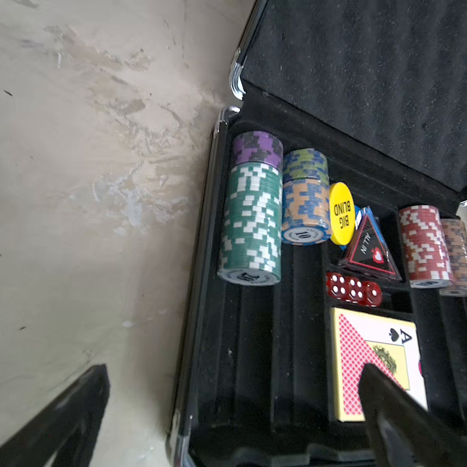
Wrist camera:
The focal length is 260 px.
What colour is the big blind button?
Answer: The big blind button is yellow.
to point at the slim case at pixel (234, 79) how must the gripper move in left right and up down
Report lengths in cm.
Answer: right 0.1, up 9.2
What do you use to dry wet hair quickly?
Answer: A hair dryer
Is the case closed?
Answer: No, the case is open.
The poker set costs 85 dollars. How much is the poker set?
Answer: The poker set costs 85 dollars.
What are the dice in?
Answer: The open black case
